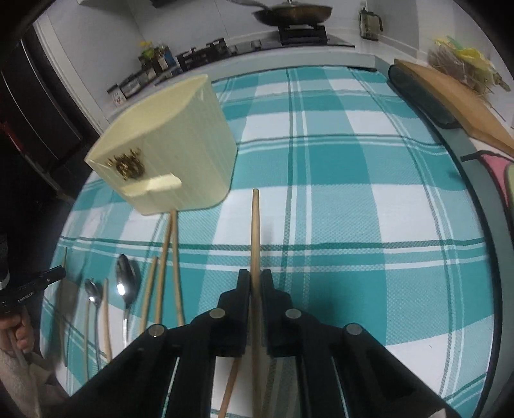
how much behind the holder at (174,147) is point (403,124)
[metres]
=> The difference in camera distance, point (403,124) minus the holder at (174,147), is 0.076 m.
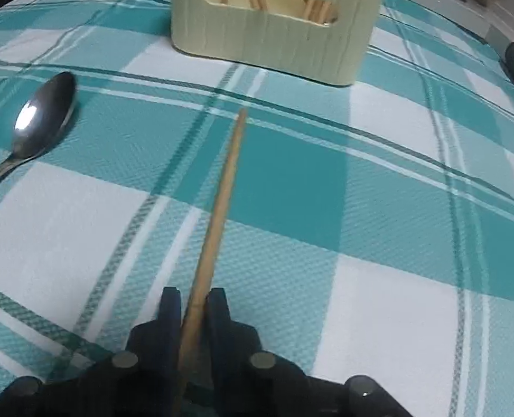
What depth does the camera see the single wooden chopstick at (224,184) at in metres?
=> In camera coordinates, the single wooden chopstick at (224,184) has a depth of 0.158 m.
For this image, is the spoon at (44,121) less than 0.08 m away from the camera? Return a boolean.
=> false
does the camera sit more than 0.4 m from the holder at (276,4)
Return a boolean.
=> false
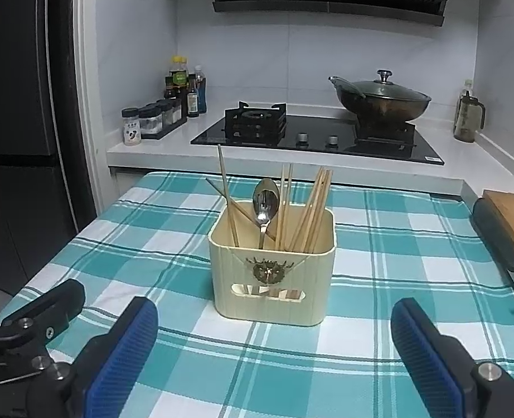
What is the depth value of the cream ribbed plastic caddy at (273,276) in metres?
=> Measured from the camera, the cream ribbed plastic caddy at (273,276) is 0.417 m away.
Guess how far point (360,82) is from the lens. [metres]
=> Seen from the camera, point (360,82) lies at a depth of 1.040 m.
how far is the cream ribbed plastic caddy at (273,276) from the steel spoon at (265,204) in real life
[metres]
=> The cream ribbed plastic caddy at (273,276) lies at a distance from the steel spoon at (265,204) of about 0.123 m.
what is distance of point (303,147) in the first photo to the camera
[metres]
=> The camera is separated from point (303,147) in the first photo by 0.251 m.
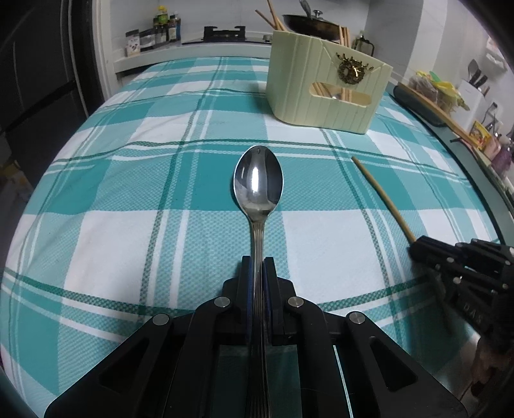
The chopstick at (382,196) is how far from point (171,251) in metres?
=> Taking depth into account, point (171,251) and the chopstick at (382,196) are 0.203 m apart.
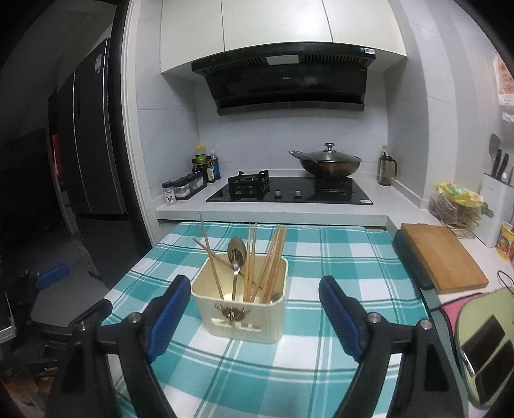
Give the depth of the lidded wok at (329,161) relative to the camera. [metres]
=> The distance between the camera and the lidded wok at (329,161) comes out to 0.767 m.
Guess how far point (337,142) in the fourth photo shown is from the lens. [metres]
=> In camera coordinates, point (337,142) in the fourth photo shown has a depth of 0.230 m.
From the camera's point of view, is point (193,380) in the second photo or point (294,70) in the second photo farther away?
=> Given point (294,70) in the second photo and point (193,380) in the second photo, the farther one from the lens is point (294,70) in the second photo.
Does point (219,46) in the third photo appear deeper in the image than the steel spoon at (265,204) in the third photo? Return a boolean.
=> true
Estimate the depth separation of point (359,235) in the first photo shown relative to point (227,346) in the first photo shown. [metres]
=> The range offset of point (359,235) in the first photo shown beyond point (227,346) in the first photo shown is 0.109 m.
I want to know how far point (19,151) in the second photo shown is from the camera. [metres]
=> The z-distance from the camera to point (19,151) in the second photo shown is 0.144 m.
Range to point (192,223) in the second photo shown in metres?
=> Along the camera's viewing axis, point (192,223) in the second photo shown is 0.144 m out.
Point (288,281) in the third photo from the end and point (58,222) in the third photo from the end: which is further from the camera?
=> Of point (288,281) in the third photo from the end and point (58,222) in the third photo from the end, the more remote from the camera is point (58,222) in the third photo from the end.
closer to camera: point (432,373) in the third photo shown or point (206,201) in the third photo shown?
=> Of point (432,373) in the third photo shown and point (206,201) in the third photo shown, the one in front from the camera's view is point (432,373) in the third photo shown.
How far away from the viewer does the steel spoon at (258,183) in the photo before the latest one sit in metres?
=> The steel spoon at (258,183) in the photo before the latest one sits 0.148 m from the camera.
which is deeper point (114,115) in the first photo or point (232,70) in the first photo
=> Of the pair point (114,115) in the first photo and point (232,70) in the first photo, the one farther out is point (114,115) in the first photo.
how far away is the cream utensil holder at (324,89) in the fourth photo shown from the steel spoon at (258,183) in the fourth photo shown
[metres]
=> The actual distance between the steel spoon at (258,183) in the fourth photo shown and the cream utensil holder at (324,89) in the fourth photo shown is close to 0.163 m.
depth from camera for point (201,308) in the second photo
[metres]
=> Point (201,308) in the second photo appears at a camera distance of 0.120 m.
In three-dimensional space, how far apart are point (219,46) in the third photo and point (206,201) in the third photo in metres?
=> In the real scene, point (219,46) in the third photo and point (206,201) in the third photo are separated by 0.832 m, point to point.
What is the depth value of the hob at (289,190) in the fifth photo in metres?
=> The camera sees the hob at (289,190) in the fifth photo at a depth of 0.937 m.
